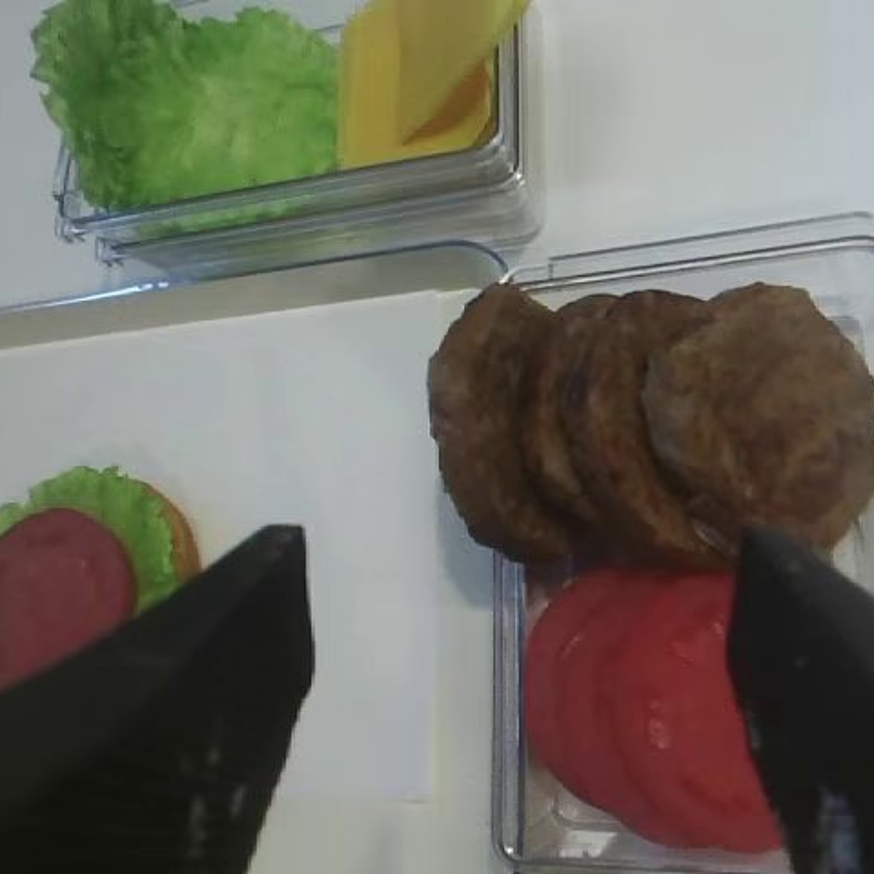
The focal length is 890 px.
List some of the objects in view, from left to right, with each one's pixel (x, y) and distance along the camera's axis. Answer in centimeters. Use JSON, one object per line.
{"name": "green lettuce leaf", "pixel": [153, 106], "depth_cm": 40.8}
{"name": "yellow cheese slice", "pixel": [370, 101], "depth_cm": 38.5}
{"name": "yellow cheese slice", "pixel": [441, 42], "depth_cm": 35.2}
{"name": "brown meat patty", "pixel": [477, 372], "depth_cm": 27.8}
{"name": "clear plastic tray", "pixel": [487, 193], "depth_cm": 34.7}
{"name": "brown meat patty", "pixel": [547, 457], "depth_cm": 27.7}
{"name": "red tomato slice", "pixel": [561, 619], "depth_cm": 29.7}
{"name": "red tomato slice", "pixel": [603, 780], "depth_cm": 27.5}
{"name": "brown meat patty", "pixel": [605, 425], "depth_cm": 27.2}
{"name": "red tomato slice", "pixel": [680, 727], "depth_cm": 27.4}

